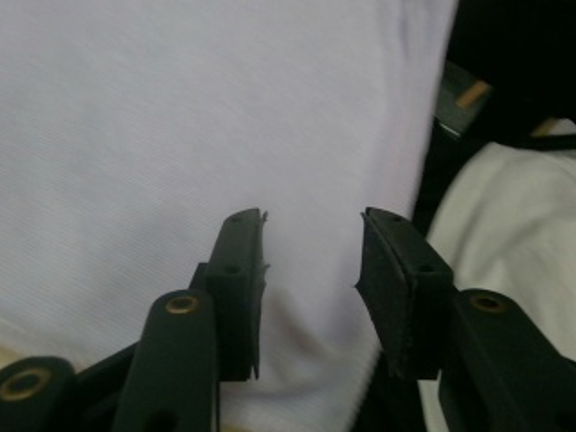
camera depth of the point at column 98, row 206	0.13 m
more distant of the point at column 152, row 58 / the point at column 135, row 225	The point at column 152, row 58
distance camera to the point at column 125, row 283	0.12 m
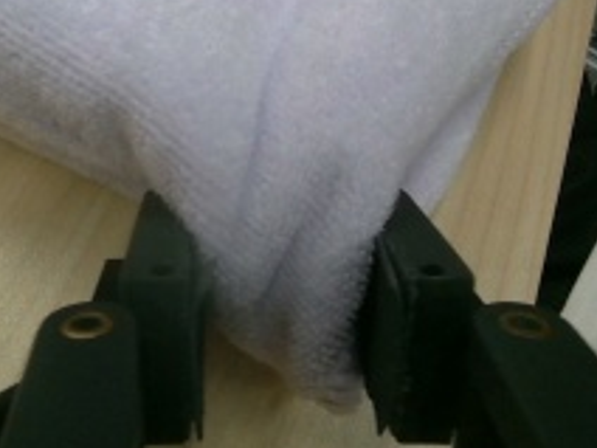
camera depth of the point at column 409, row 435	0.08 m
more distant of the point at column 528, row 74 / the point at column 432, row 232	The point at column 528, row 74
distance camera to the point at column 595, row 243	0.23 m
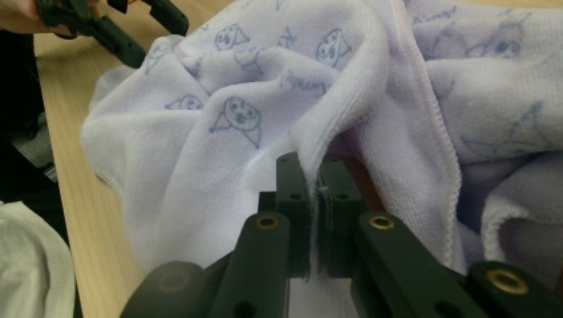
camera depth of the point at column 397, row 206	0.10 m
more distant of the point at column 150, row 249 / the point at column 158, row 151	The point at column 158, row 151
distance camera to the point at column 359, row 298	0.07 m
